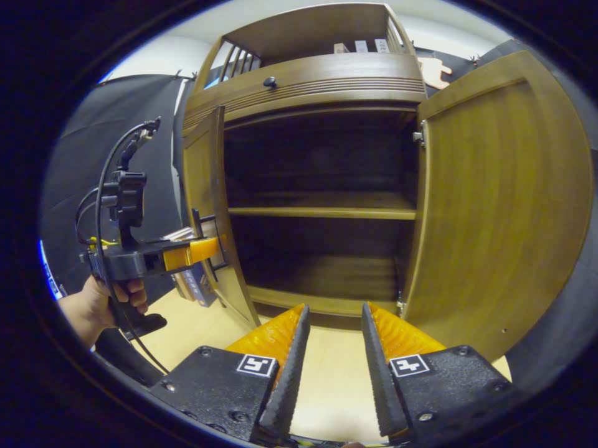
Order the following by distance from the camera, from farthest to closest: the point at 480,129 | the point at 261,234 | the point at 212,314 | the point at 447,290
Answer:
the point at 261,234 > the point at 212,314 > the point at 447,290 > the point at 480,129

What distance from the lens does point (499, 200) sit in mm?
99

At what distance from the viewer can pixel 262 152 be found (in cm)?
66.1

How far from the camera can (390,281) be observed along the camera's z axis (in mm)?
530

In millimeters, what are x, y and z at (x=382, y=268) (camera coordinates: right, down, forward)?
(276, 170, 608)

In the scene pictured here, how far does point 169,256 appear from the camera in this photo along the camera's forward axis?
0.789 ft

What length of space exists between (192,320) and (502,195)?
0.759 metres

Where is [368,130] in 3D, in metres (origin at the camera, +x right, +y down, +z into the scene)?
(0.197, -0.327, 0.519)

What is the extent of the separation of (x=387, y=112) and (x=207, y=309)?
0.769 metres

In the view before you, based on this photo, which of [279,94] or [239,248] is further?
[239,248]

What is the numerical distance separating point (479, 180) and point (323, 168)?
0.524m

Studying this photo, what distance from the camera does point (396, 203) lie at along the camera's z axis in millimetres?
393

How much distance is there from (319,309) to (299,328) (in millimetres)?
396

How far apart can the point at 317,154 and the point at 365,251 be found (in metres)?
0.430

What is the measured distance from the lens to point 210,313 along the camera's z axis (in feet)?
1.780

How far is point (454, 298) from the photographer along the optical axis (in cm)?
16.6

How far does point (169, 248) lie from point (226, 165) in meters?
0.430

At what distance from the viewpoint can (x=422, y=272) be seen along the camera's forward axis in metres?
0.276

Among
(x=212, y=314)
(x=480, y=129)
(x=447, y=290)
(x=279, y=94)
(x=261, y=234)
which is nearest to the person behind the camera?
(x=480, y=129)

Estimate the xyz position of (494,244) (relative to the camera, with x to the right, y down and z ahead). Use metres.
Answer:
(0.162, 0.019, 0.106)

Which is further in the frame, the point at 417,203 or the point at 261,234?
the point at 261,234

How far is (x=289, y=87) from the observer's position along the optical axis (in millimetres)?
298
